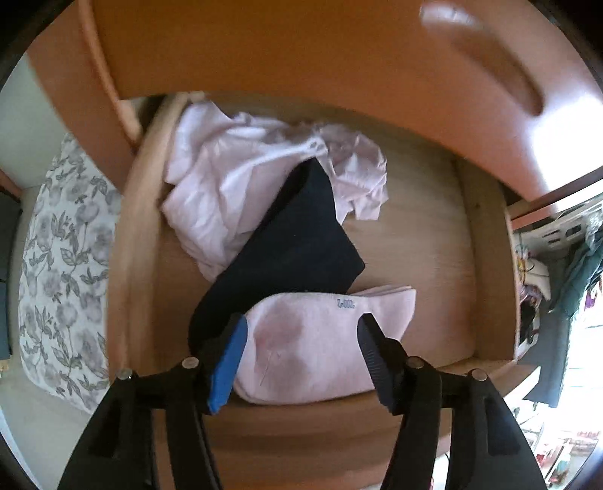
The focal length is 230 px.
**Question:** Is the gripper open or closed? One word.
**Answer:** Open

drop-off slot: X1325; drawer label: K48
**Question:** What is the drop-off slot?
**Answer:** X1325

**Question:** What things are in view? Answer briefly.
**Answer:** Wooden drawer, pink and black garments, floral fabric, gripper

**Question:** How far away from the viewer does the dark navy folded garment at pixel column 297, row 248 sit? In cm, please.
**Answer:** 15.0 cm.

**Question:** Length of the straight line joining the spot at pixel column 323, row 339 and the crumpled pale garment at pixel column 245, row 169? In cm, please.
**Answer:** 12.1 cm.

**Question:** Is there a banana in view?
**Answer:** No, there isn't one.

